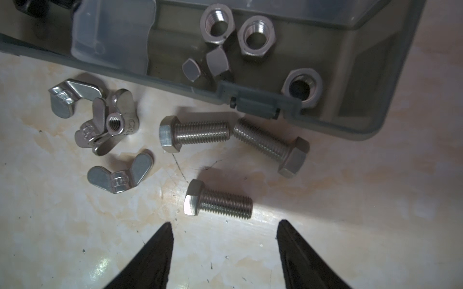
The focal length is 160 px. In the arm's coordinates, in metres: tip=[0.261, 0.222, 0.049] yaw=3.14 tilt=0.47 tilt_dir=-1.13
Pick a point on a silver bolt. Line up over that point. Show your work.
Silver bolt: pixel (224, 203)
Going straight down, the gripper lands at: (235, 212)
Error right in the image ≈ -0.009 m
Error up in the image ≈ 0.006 m
Image right, in the arm's axes = (cos(yaw), sin(yaw)) = (cos(3.14), sin(3.14)) = (-1.000, 0.002)
Image up, in the arm's axes = (-sin(yaw), cos(yaw)) = (-0.002, -1.000)
Move = error right * image right + error up * image up = -0.009 * (-1.000, 0.002) + 0.006 * (-0.002, -1.000) = (0.009, -0.006) m
Goal = tip + move = (0.261, 0.222) + (0.009, -0.006) = (0.270, 0.216) m
Length of the move = sqrt(0.009^2 + (-0.006)^2) = 0.011 m
Already lined up (within 0.02 m)? 0.011 < 0.02, so yes
